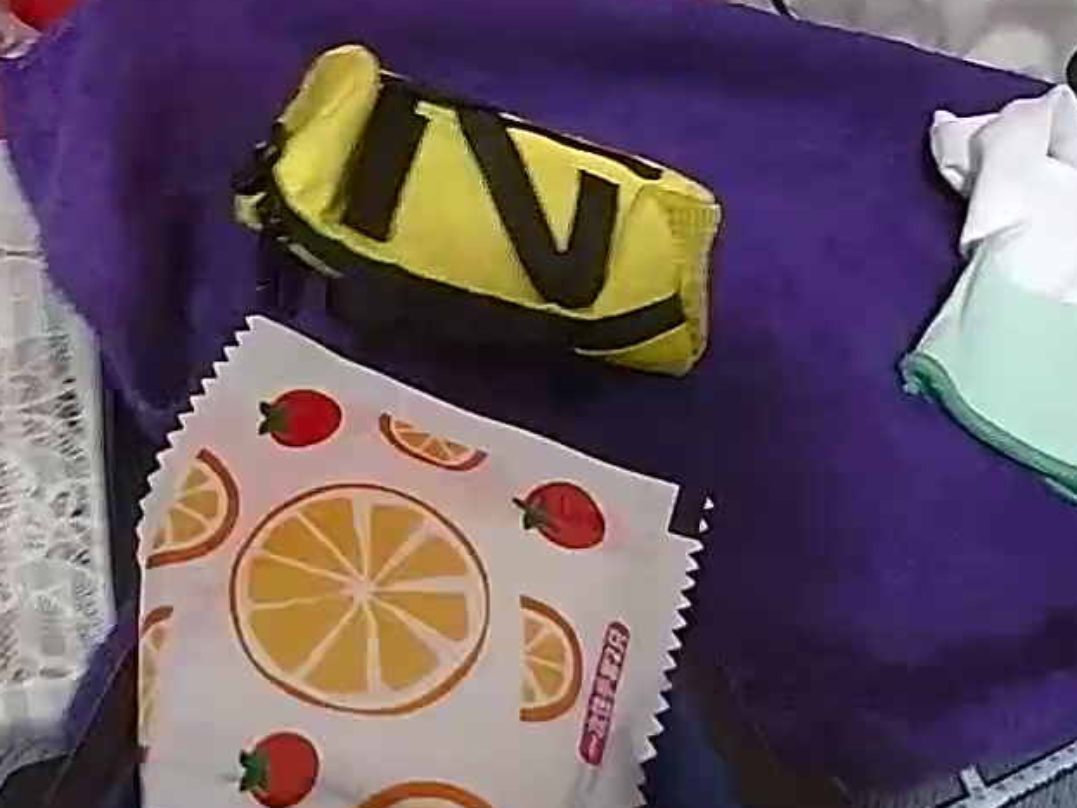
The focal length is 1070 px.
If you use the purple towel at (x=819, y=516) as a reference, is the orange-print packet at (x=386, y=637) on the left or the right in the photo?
left

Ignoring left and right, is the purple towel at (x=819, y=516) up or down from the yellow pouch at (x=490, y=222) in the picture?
down

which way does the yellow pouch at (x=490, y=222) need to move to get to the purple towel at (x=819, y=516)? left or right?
right

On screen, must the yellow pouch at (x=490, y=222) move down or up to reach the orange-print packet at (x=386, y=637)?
down

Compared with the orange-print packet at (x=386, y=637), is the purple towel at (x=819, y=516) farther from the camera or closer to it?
farther

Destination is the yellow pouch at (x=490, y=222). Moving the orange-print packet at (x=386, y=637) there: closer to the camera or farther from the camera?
farther

